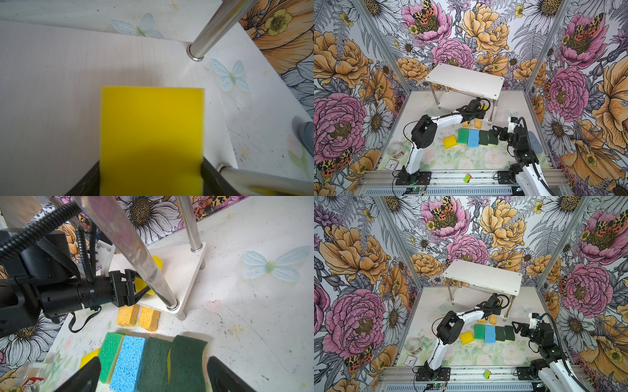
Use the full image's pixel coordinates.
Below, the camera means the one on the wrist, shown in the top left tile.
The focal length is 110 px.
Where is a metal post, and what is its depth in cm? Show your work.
Pixel: (212, 30)
Edge pixels: (212, 16), (227, 31)
Size in pixels = √((227 - 212)² + (31 - 16)²) = 21 px
Physical size ≈ 2.4 cm
Distance = focal length · physical size / size in pixels = 110 · 2.4 / 21 = 12.6 cm
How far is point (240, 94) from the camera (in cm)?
25.9
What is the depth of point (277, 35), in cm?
34.6
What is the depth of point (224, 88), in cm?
25.4
